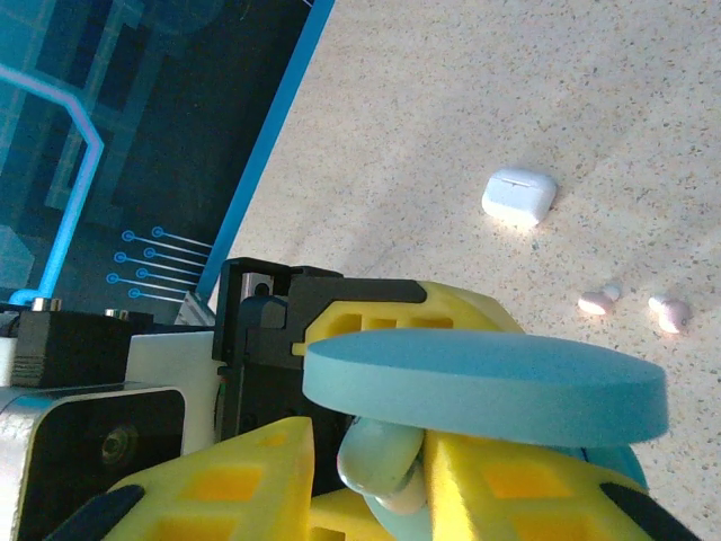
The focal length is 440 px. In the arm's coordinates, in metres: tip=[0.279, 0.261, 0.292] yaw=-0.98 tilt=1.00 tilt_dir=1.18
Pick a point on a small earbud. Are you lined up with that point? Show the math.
Small earbud: at (375, 457)
Going straight down, the gripper lands at: (368, 438)
Gap right in the picture ≈ 0.006 m
Gap up in the picture ≈ -0.003 m
Picture right, in the arm's axes = (cos(yaw), sin(yaw)) = (cos(-0.98), sin(-0.98)) = (0.557, -0.830)
Picture up, in the arm's axes = (-sin(yaw), cos(yaw)) = (0.830, 0.557)
Move = gap right × picture right + gap up × picture up = 0.006 × (0.557, -0.830) + (-0.003) × (0.830, 0.557) = (0.001, -0.007) m
Goal = tip + move = (0.279, 0.261) + (0.001, -0.007) = (0.280, 0.254) m
Distance to move = √(0.001² + (-0.007)²) = 0.007 m
Lined up (within 0.02 m)? 0.007 < 0.02, so yes
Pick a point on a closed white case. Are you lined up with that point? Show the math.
Closed white case: at (519, 195)
Going straight down, the gripper lands at: (368, 438)
Gap right in the picture ≈ -0.053 m (measured parallel to the ground, though from here the point appears right of the landing spot)
Gap up in the picture ≈ 0.180 m
Picture right, in the arm's axes = (cos(yaw), sin(yaw)) = (cos(-0.98), sin(-0.98)) = (0.557, -0.830)
Picture up, in the arm's axes = (-sin(yaw), cos(yaw)) = (0.830, 0.557)
Move = gap right × picture right + gap up × picture up = -0.053 × (0.557, -0.830) + 0.180 × (0.830, 0.557) = (0.120, 0.144) m
Goal = tip + move = (0.279, 0.261) + (0.120, 0.144) = (0.399, 0.405) m
Distance to move = √(0.120² + 0.144²) = 0.187 m
Lined up (within 0.02 m)? 0.187 ≥ 0.02, so no
